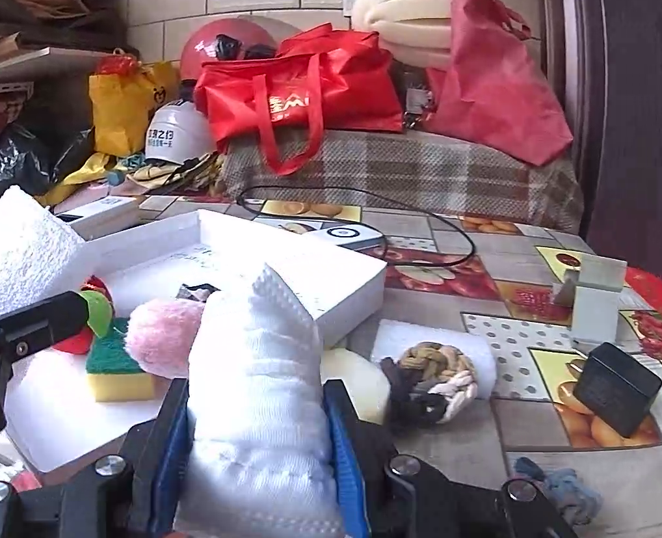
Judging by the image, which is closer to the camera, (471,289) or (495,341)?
(495,341)

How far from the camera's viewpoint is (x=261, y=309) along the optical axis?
11.3cm

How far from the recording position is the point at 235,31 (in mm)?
790

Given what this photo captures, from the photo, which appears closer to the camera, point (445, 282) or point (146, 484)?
point (146, 484)

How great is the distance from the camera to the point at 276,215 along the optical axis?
0.604 m

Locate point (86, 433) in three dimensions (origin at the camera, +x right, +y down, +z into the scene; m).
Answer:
(-0.135, 0.094, 0.182)

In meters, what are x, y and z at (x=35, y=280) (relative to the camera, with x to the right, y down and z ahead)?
(-0.117, 0.003, 0.128)

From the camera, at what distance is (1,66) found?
60.4 cm

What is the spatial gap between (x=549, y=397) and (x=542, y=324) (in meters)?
0.113

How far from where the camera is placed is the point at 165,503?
67mm

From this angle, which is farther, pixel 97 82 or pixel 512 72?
pixel 97 82

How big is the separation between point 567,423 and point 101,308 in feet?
1.069

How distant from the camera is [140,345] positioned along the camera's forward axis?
0.180 meters

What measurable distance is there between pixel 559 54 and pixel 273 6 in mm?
748

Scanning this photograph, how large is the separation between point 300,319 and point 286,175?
68.2cm

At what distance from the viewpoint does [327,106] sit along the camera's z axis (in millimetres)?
686

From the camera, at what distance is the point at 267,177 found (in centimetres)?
77.8

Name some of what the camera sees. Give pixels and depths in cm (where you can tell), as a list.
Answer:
- folded white cloth (263, 405): 9.3 cm
- pink fluffy ball (165, 340): 18.2 cm
- blue scrunchie (555, 486): 17.2 cm
- braided rope coaster (432, 379)
- white towel (484, 353): 26.8 cm
- black adapter (617, 386)
